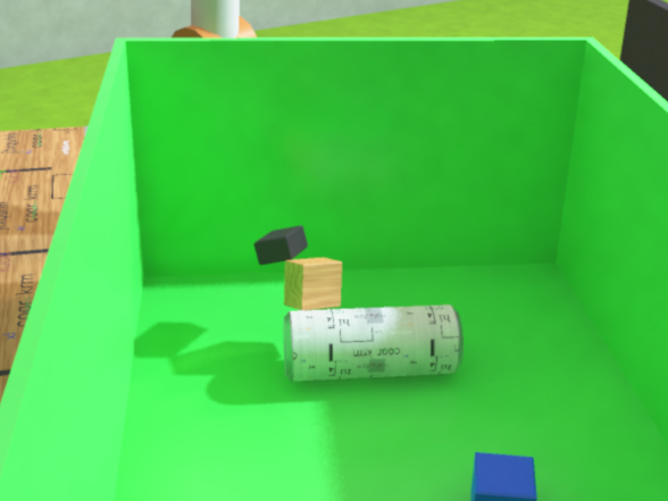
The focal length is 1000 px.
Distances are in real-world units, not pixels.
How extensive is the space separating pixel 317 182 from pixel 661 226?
30.8 centimetres

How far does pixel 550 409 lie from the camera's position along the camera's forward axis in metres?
0.745

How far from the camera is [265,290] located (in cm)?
89.3

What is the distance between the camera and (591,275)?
0.853 metres

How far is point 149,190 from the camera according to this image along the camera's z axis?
871 millimetres

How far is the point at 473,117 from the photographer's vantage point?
0.869 m

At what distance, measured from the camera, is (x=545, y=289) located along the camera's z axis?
0.903 meters

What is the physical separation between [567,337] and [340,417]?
22.0cm

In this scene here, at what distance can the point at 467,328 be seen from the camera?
33.14 inches

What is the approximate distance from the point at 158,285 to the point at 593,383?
1.262ft

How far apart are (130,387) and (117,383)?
73 millimetres

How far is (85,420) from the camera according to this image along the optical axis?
0.544 m

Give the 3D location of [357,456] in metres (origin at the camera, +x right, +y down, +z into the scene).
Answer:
(0.016, 0.142, 0.695)

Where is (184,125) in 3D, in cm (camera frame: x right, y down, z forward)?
(-12.5, -10.5, 84.6)

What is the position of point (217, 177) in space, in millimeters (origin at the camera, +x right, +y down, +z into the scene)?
(-101, -63, 872)

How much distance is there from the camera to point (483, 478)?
62.3 cm

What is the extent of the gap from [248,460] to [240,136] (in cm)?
29.3
